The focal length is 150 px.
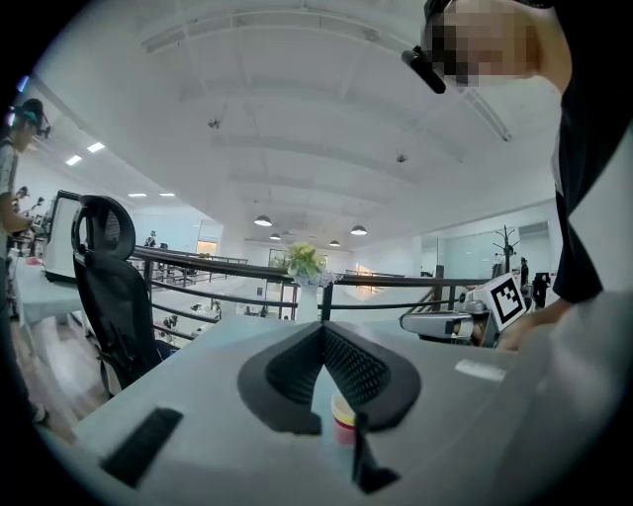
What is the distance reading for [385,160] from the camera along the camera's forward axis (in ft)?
10.094

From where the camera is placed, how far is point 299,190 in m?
4.628

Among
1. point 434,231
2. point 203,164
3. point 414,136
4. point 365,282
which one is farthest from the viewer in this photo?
point 434,231

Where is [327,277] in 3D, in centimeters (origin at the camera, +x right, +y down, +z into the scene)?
(2.9, 9.5, 53.0)

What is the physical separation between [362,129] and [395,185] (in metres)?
2.167

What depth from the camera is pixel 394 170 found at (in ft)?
11.008

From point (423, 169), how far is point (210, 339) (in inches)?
182.14

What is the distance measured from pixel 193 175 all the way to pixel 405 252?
6126 millimetres

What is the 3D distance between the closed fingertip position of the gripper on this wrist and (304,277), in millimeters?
439

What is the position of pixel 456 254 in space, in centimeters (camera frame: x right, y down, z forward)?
(460.6, 12.0, 401.2)

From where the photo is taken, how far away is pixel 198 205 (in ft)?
10.340

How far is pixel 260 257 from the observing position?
6.112 metres

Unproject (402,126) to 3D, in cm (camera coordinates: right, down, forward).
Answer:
(148.6, -226.3, 202.8)

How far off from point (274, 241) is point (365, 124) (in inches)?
214.69

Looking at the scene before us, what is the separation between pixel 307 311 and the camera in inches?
22.36

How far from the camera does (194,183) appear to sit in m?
2.732

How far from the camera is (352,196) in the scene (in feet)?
15.463

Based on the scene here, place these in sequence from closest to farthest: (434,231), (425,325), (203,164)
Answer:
(425,325) < (203,164) < (434,231)

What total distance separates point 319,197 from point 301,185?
0.821m

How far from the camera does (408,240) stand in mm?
4290

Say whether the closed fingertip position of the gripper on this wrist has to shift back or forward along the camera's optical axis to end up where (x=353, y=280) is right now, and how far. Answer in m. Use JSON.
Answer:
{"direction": "forward", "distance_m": 0.925}

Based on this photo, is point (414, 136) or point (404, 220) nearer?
point (414, 136)

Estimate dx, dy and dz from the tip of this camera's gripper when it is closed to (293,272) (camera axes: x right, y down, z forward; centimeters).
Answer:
(-10.7, 2.7, 44.3)

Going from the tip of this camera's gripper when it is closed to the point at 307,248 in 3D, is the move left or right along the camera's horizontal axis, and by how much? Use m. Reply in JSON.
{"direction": "left", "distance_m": 0.051}

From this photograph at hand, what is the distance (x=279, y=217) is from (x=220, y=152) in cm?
340.1

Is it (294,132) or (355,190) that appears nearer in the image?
(294,132)
